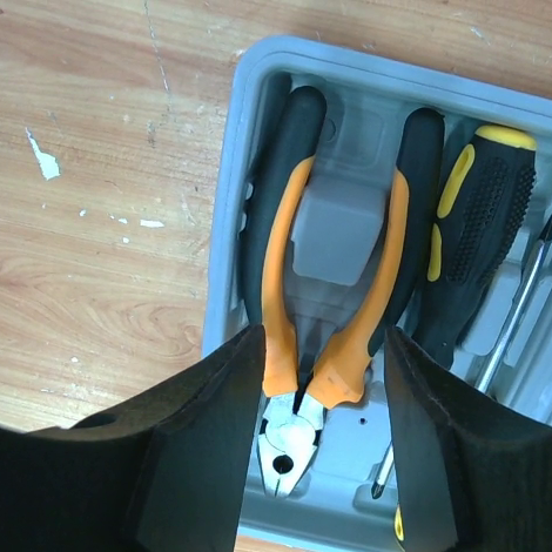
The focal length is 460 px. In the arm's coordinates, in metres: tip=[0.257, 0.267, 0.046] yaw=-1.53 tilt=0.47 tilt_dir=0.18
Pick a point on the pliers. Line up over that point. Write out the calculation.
Pliers: pixel (290, 431)
Going straight down, the gripper lands at: (330, 306)
Error right in the image ~ -0.015 m
Error up in the image ~ -0.048 m
Image right, in the arm's axes = (cos(yaw), sin(yaw)) = (cos(-1.53), sin(-1.53)) = (0.041, -0.999)
Image up, in the arm's axes = (-sin(yaw), cos(yaw)) = (0.999, 0.041)
Move = error right * image right + error up * image up = -0.015 * (0.041, -0.999) + (-0.048) * (0.999, 0.041) = (-0.049, 0.013) m
New position = tip + move = (0.257, 0.267) + (-0.049, 0.013) = (0.208, 0.280) m
Distance to move = sqrt((-0.049)**2 + 0.013**2) = 0.051 m
Lined up before moving (within 0.02 m)? 0.051 >= 0.02, so no
